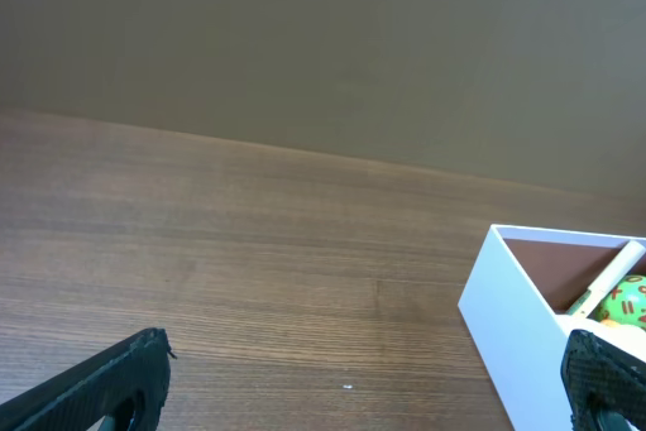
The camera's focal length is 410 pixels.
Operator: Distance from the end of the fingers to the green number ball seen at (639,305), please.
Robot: 34.1 centimetres
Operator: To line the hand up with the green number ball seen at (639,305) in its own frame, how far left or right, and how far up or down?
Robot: 22.8 centimetres right, 15.5 centimetres down
